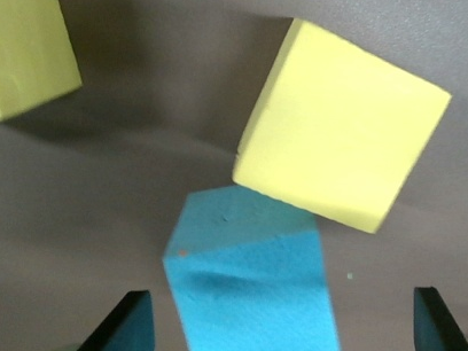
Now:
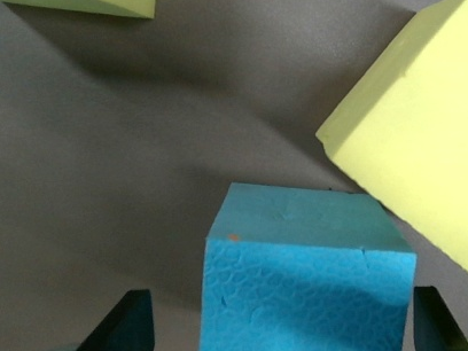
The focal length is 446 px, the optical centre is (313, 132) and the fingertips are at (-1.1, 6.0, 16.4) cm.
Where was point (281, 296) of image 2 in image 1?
[233, 283]
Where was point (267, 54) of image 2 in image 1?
[183, 83]
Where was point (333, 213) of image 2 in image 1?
[264, 205]
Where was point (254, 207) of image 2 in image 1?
[203, 215]
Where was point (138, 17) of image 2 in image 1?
[68, 93]
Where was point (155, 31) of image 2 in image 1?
[88, 92]
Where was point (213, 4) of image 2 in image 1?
[126, 55]
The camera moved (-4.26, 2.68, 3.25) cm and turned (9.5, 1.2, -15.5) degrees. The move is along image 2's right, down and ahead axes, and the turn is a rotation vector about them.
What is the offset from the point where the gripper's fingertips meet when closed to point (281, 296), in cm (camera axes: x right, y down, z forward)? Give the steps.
Match in image 1: (233, 283)
Lens distortion: small
Without the rotation = (233, 283) rotated by (-9.5, -1.2, 15.5) degrees = (167, 340)
Parallax in x = 167 - 281 = -114 px
Pixels from centre = 167 - 313 = -146 px
Depth = (focal length * move right - pixels from centre * move ahead) / parallax = (446 * (-4.26) - (-146) * 3.25) / (-114) = (-1899.96 - (-474.5)) / (-114) = -1425.46 / (-114) = 12.5 cm
Right of the camera = (x - centre x) * depth / focal length = (281 - 313) * 12.5 / 446 = -0.9 cm
Down from the camera = (y - centre y) * depth / focal length = (296 - 132) * 12.5 / 446 = 4.6 cm
From the fingertips = (right, down, depth) - fingertips = (-0.9, 4.6, 12.5) - (-1.1, 6.0, 16.4) = (0.2, -1.4, -3.9) cm
Between the fingers? maybe
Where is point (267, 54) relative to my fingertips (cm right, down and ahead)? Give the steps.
Match in image 1: (183, 83)
Lens distortion: small
Without the rotation = (183, 83) rotated by (-9.5, -1.2, 15.5) degrees = (182, 122)
Parallax in x = 182 - 267 = -85 px
Pixels from centre = 182 - 313 = -131 px
Depth = (focal length * move right - pixels from centre * move ahead) / parallax = (446 * (-4.26) - (-131) * 3.25) / (-85) = (-1899.96 - (-425.75)) / (-85) = -1474.21 / (-85) = 17.3 cm
Right of the camera = (x - centre x) * depth / focal length = (267 - 313) * 17.3 / 446 = -1.8 cm
Down from the camera = (y - centre y) * depth / focal length = (54 - 132) * 17.3 / 446 = -3.0 cm
From the fingertips = (right, down, depth) - fingertips = (-1.8, -3.0, 17.3) - (-1.1, 6.0, 16.4) = (-0.7, -9.0, 0.9) cm
Between the fingers? no
